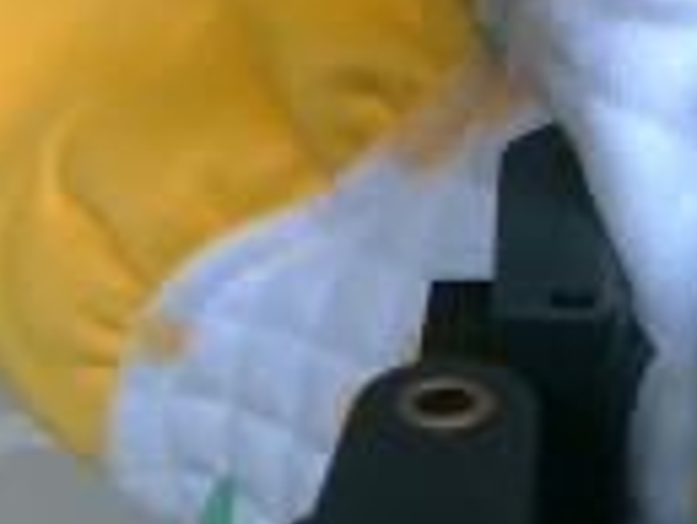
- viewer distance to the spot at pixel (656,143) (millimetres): 87
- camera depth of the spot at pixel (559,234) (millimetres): 86
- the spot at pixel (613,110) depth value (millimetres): 88
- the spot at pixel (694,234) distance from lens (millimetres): 87
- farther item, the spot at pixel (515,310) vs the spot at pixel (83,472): spot at pixel (83,472)
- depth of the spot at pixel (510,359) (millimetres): 79
